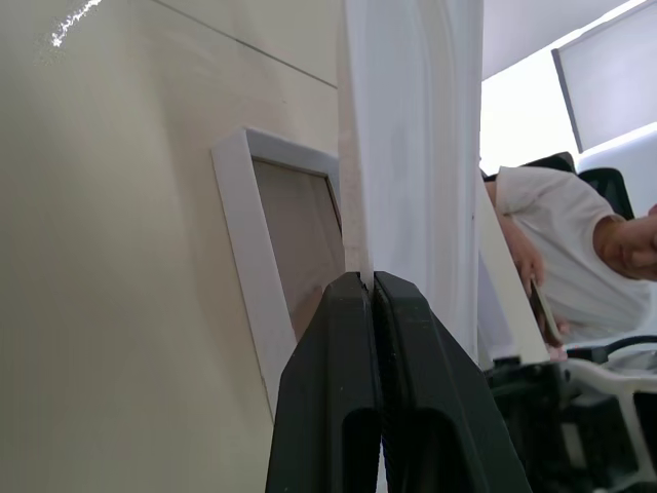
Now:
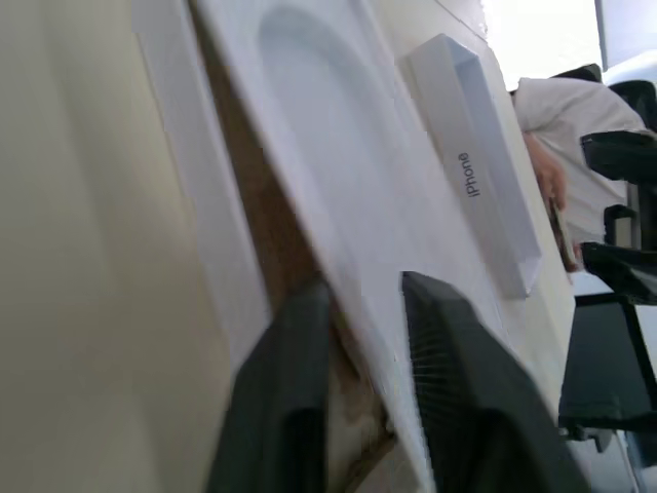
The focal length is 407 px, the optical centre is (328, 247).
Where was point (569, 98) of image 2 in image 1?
[543, 185]
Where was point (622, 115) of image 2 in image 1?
[592, 201]
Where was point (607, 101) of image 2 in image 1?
[577, 189]
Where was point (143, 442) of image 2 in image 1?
out of view
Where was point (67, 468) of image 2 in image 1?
out of view
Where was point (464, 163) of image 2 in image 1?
hidden
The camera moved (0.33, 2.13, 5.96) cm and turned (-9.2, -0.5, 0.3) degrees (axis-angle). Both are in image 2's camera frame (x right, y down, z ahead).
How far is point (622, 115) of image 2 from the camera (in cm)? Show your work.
Match in image 1: (592, 201)
Lens distortion: small
Corrected for the turn = (592, 201) rotated by (9.2, 0.5, -0.3) degrees = (605, 131)
Shift in x = 605 - 622 = -17 px
Pixels from centre = 605 - 328 = 277 px
Depth = (focal length * move right - pixels from centre * move ahead) / shift = (407 * 0.33 - 277 * 5.96) / (-17) = (134.31 - 1650.92) / (-17) = -1516.61 / (-17) = 89.2 cm
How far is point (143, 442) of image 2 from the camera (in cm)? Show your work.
Match in image 1: out of view, so can't triangulate
Depth by eye ≈ 8.1 cm
